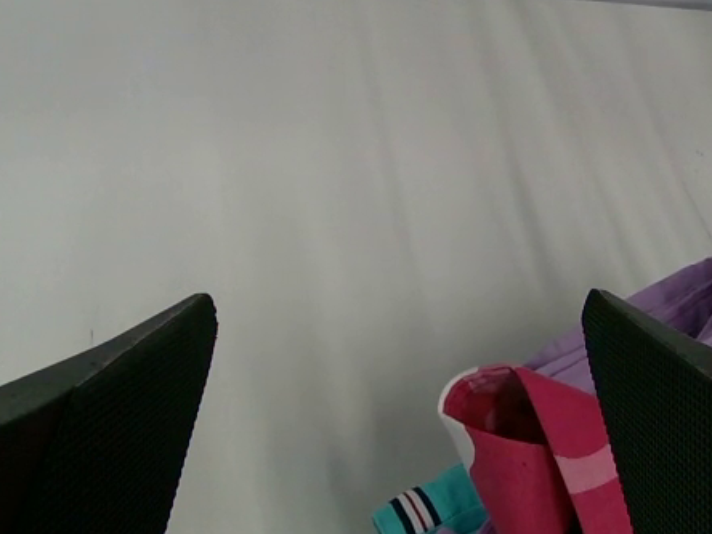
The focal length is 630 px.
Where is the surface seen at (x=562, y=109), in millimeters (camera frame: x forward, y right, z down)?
(647, 220, -168)

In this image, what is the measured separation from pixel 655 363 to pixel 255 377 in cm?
39.5

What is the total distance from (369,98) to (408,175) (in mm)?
93

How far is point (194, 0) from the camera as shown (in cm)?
61.8

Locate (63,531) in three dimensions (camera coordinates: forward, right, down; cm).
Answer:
(8.9, -3.9, 3.5)

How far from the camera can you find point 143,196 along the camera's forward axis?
1.703 feet

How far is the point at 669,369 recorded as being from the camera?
0.321 ft

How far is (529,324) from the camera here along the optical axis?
53.0 cm

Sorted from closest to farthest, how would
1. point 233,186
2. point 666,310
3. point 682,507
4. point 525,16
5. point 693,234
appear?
point 682,507 → point 666,310 → point 233,186 → point 693,234 → point 525,16

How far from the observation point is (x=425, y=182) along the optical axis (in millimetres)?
574

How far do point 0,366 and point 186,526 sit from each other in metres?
0.168

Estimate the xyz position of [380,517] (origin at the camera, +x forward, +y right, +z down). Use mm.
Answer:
(333, 13, 130)

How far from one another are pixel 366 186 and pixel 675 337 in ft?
1.521

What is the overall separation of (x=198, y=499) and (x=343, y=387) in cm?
12.5

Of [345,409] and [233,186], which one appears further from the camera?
[233,186]

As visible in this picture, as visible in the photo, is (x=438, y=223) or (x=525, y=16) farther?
(x=525, y=16)

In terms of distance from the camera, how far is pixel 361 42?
0.635 m

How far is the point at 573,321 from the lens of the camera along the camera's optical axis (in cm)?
53.9

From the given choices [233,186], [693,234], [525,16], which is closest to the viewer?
[233,186]

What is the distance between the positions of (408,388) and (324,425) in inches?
2.75

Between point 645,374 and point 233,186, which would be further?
point 233,186

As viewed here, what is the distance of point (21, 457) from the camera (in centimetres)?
7.9

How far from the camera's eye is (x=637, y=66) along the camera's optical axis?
2.293 feet
